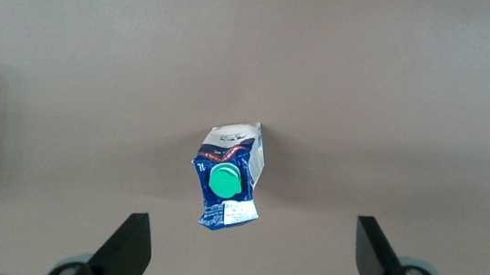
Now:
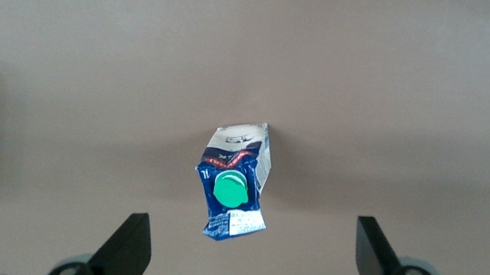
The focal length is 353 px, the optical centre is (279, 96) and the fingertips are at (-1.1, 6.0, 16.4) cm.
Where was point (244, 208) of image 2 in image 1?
[237, 198]
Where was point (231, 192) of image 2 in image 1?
[226, 184]
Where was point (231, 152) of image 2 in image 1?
[226, 149]
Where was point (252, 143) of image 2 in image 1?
[246, 140]
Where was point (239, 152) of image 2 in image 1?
[233, 147]
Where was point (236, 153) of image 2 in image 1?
[230, 149]
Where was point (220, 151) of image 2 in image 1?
[215, 147]
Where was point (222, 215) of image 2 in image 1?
[217, 206]
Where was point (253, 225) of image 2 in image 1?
[246, 215]
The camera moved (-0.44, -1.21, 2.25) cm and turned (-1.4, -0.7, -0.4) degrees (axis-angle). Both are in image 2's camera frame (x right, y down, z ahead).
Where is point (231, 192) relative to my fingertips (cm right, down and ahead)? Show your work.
Match in image 1: (226, 184)
Lens distortion: small
With the camera's turn undone = (226, 184) rotated by (1.4, 0.7, 0.4) degrees = (230, 174)
Shift in y = 174 - 192 = -18 px
Pixels from centre = 174 - 96 = 78 px
Depth = (focal length * move down - pixels from centre * move ahead) / shift = (353 * (-1.21) - 78 * 2.25) / (-18) = (-427.13 - 175.5) / (-18) = -602.63 / (-18) = 33.5 cm
Right of the camera = (x - centre x) * depth / focal length = (231 - 279) * 33.5 / 353 = -4.6 cm
Down from the camera = (y - centre y) * depth / focal length = (192 - 96) * 33.5 / 353 = 9.1 cm
Offset = (right, down, depth) - fingertips = (-4.6, 9.1, 33.5) - (-1.1, 6.0, 16.4) = (-3.5, 3.1, 17.1) cm
Between the fingers? no
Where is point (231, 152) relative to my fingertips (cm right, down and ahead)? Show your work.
Match in image 1: (226, 149)
Lens distortion: small, but the parallax is too slight for a reliable depth
Estimated depth ~ 40.0 cm
Right of the camera = (x - centre x) * depth / focal length = (231 - 279) * 40.0 / 353 = -5.4 cm
Down from the camera = (y - centre y) * depth / focal length = (152 - 96) * 40.0 / 353 = 6.3 cm
Offset = (right, down, depth) - fingertips = (-5.4, 6.3, 40.0) - (-1.1, 6.0, 16.4) = (-4.3, 0.3, 23.6) cm
Between the fingers? no
